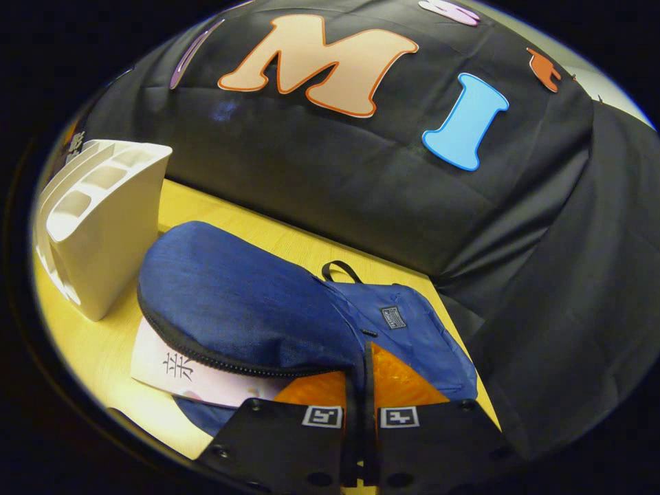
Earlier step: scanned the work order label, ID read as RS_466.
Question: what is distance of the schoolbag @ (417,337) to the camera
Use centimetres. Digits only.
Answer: 24.8

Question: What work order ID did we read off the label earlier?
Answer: The work order ID was RS_466.

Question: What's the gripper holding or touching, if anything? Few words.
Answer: The blue backpack's open flap

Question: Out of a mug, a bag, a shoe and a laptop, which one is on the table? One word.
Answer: Bag

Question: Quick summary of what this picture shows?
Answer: A wrist camera view of a gripper at a blue backpack on a light wooden table, with a white compartment holder to the left and colourful letters on black fabric behind.

